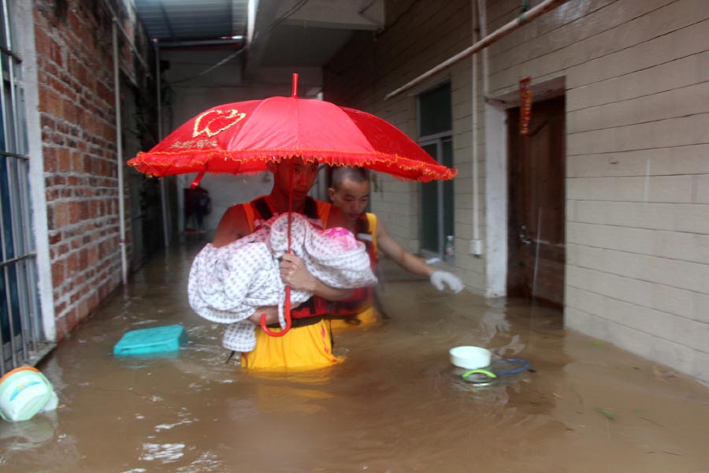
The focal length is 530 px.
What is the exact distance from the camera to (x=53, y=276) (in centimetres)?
425

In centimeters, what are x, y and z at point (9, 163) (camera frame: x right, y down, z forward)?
(-249, -53, 380)

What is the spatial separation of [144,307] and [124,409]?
3261 mm

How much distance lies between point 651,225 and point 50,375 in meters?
4.31

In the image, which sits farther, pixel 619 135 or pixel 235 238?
pixel 619 135

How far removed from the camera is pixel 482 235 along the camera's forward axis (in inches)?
230

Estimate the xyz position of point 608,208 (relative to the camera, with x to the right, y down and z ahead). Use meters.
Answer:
(1.94, -0.21, 4.02)

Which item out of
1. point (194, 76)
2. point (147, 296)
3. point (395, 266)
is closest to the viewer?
point (147, 296)

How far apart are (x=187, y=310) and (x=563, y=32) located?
4.71 meters

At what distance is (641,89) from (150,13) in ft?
33.0

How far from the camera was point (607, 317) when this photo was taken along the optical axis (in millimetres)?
4074

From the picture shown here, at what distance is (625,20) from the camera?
3.75 meters

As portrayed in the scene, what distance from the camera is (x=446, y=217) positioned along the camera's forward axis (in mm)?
7223

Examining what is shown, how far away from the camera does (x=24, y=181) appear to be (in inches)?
158

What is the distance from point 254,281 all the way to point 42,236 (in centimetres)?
249

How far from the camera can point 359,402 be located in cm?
296

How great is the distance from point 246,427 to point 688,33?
11.4 ft

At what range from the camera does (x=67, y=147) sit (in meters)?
4.83

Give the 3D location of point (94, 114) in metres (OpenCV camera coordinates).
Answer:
(-2.96, -1.39, 6.00)

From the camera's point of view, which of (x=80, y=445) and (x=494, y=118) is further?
(x=494, y=118)

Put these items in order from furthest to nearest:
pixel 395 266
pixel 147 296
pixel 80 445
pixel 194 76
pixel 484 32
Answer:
pixel 194 76
pixel 395 266
pixel 147 296
pixel 484 32
pixel 80 445

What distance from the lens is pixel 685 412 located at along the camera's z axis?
2.87m

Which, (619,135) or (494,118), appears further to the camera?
(494,118)
